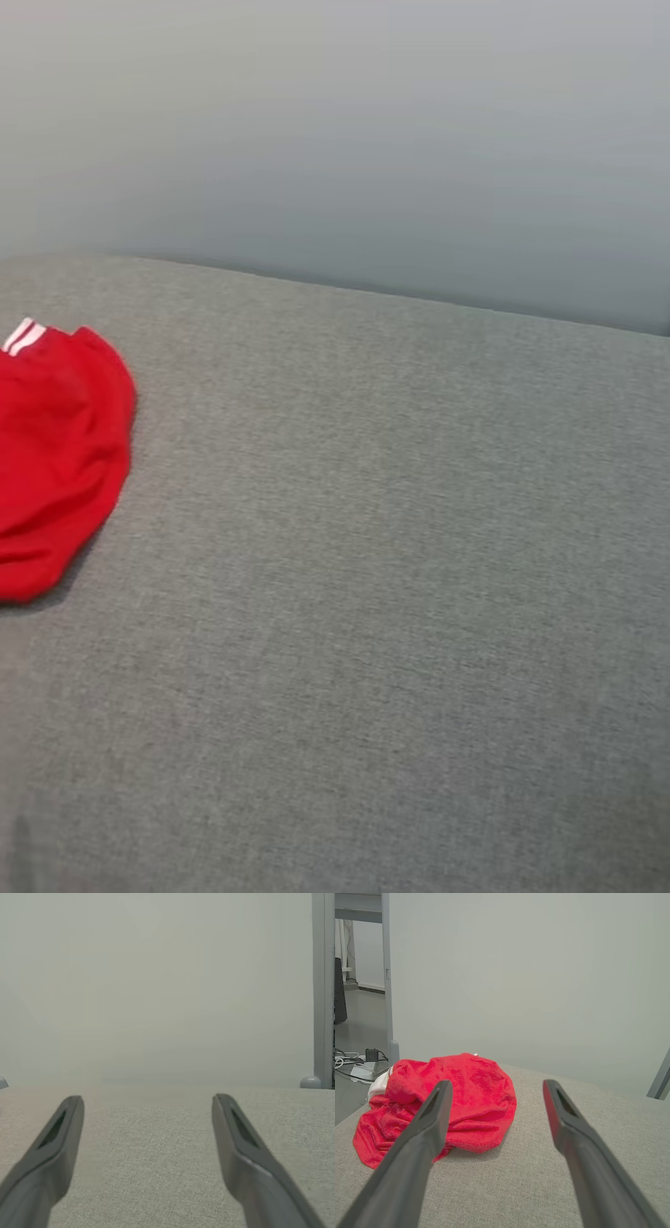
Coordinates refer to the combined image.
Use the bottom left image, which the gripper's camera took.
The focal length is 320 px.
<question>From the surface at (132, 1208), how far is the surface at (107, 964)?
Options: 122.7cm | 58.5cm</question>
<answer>58.5cm</answer>
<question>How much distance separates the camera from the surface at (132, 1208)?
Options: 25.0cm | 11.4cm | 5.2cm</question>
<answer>25.0cm</answer>
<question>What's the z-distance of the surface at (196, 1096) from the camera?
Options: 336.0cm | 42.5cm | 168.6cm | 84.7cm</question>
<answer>42.5cm</answer>
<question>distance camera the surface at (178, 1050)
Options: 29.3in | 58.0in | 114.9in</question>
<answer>29.3in</answer>
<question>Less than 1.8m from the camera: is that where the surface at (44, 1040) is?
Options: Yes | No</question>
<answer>Yes</answer>
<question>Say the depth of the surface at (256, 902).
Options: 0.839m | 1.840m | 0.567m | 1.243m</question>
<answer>0.567m</answer>
